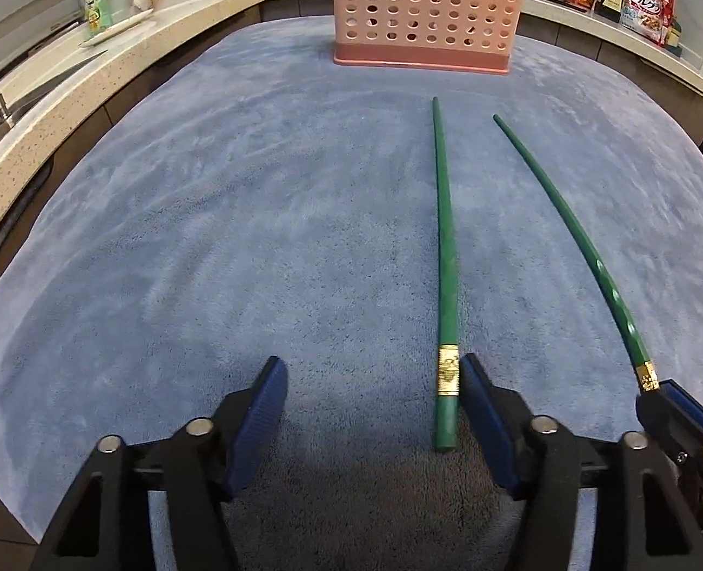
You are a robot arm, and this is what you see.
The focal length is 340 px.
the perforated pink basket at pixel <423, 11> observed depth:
221 mm
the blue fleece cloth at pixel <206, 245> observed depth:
155 mm
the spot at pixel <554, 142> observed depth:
202 mm
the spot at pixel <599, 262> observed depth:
142 mm
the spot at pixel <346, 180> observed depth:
176 mm
